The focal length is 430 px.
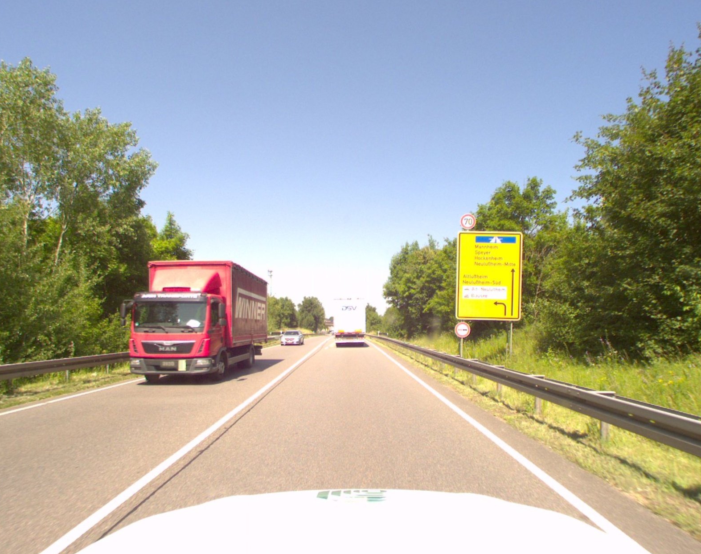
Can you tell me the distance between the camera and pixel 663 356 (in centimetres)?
1047

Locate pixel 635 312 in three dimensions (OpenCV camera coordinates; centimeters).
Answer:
(739, 95, 1130)

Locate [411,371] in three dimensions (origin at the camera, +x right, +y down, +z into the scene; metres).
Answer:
(2.14, 3.31, 14.85)

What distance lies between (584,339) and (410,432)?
9204mm

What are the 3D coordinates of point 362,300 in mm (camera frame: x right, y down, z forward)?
(920, 1910, 34458)

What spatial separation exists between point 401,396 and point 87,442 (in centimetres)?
607

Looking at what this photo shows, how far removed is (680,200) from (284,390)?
33.6 feet

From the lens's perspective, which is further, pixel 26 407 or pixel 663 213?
pixel 663 213

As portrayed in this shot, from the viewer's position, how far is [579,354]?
44.3 feet

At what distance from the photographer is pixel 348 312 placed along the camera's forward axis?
34.2 m

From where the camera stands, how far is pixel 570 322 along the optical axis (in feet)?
46.4

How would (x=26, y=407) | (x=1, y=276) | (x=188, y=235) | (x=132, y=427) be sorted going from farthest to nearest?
(x=188, y=235), (x=1, y=276), (x=26, y=407), (x=132, y=427)

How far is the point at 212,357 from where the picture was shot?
1243cm

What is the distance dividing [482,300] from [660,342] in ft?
23.3

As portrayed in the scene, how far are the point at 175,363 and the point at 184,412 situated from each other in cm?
523

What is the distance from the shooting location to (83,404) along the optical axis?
8.54 meters

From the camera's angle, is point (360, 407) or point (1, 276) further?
point (1, 276)

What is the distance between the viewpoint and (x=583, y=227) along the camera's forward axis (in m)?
13.9

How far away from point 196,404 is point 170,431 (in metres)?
2.40

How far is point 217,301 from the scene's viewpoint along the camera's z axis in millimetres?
12757

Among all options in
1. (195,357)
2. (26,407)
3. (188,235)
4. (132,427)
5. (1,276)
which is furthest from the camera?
(188,235)

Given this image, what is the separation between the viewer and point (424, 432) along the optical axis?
240 inches

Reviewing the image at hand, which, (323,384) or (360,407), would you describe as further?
(323,384)
